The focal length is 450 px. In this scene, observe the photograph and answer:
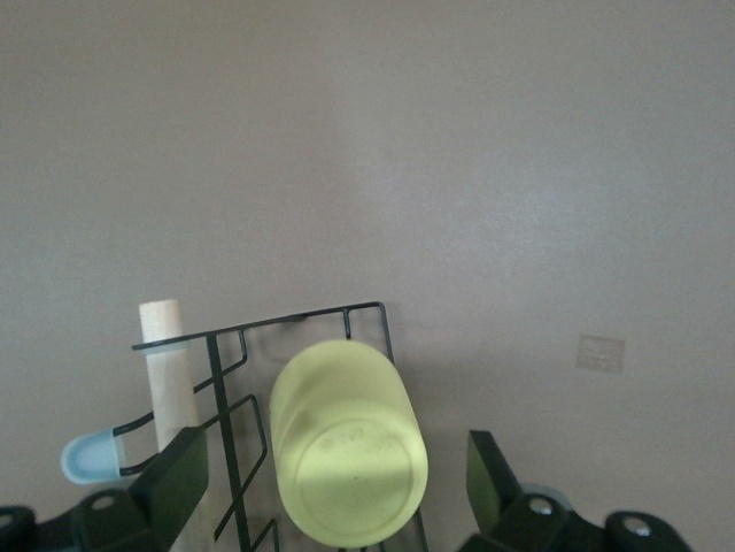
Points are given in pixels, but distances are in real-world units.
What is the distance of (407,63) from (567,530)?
31.1 centimetres

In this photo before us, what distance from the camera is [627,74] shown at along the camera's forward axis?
0.30 m

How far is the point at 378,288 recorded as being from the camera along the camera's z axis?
31.9cm

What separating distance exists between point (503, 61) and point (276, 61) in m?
0.17

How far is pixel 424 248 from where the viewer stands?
317 mm

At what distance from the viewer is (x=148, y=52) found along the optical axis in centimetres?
35.0

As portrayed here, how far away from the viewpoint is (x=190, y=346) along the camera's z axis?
1.097 feet

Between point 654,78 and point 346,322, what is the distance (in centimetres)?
27.2

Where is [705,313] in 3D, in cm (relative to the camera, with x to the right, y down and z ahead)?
(22.2, 2.4, 29.2)

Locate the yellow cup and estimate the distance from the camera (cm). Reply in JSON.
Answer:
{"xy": [348, 443], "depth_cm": 16.1}

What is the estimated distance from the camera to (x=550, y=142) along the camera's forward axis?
309 millimetres

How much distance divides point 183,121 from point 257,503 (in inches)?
11.56

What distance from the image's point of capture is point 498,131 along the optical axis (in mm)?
314

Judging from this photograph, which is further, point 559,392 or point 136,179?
point 136,179

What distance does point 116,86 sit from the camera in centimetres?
35.2

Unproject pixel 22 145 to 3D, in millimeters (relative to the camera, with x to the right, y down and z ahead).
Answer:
(-285, -108, 360)

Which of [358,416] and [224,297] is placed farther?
[224,297]

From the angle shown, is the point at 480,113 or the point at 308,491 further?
the point at 480,113
